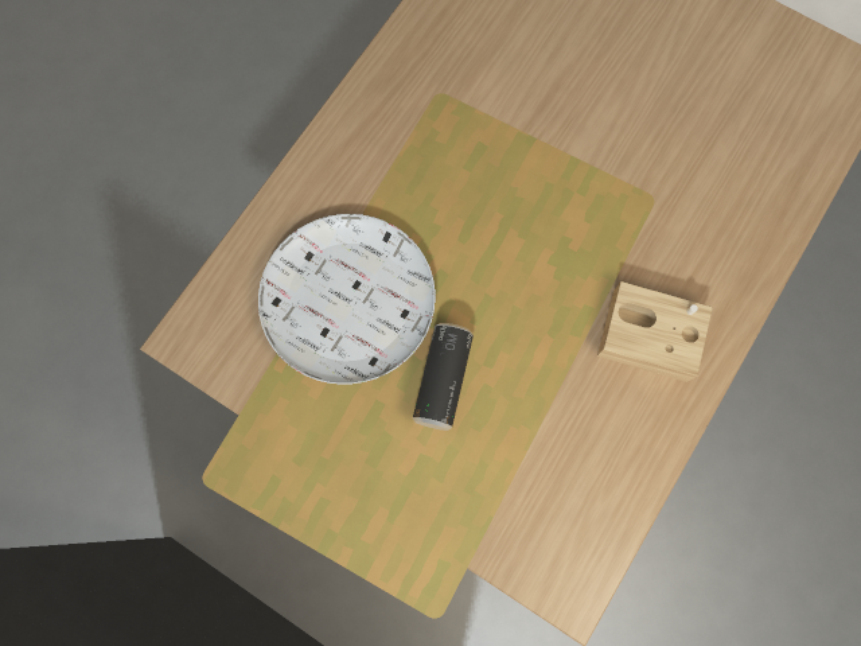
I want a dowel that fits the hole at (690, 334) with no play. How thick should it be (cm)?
2.3 centimetres.
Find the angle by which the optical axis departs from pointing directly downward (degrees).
14 degrees.
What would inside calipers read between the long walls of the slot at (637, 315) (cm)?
2.7 centimetres.
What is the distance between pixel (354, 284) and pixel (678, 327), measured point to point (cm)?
44.1 centimetres.
